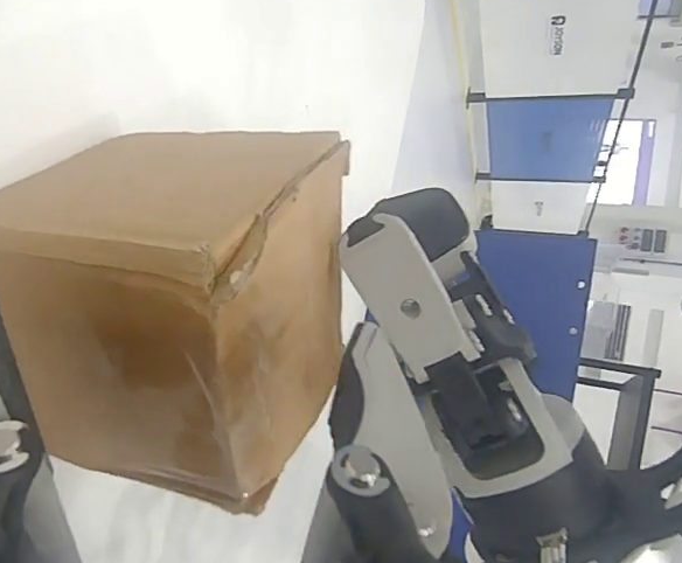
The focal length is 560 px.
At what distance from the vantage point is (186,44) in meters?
0.228

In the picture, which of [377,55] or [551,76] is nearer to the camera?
[377,55]

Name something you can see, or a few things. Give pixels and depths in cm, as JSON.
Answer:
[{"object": "carton", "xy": [161, 319], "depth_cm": 11.0}]

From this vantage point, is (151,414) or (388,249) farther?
(388,249)

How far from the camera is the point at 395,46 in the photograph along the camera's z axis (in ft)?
1.747

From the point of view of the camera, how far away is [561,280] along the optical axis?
644mm

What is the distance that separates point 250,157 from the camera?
0.498 ft

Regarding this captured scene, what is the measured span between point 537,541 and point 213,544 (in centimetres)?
17.5

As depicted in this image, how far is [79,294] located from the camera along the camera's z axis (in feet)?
0.370

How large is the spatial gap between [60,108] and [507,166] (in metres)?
5.789

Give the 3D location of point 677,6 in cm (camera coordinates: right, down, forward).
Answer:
(300.4, -247.0, 593.5)

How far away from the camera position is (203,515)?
28.7 centimetres

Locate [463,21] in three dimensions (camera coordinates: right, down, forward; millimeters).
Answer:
(796, -1743, 4215)

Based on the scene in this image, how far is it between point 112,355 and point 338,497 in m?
0.062

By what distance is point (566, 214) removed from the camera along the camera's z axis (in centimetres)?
613.3

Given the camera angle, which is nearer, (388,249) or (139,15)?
(388,249)

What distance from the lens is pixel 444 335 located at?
177 mm

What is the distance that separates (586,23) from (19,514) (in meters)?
4.613
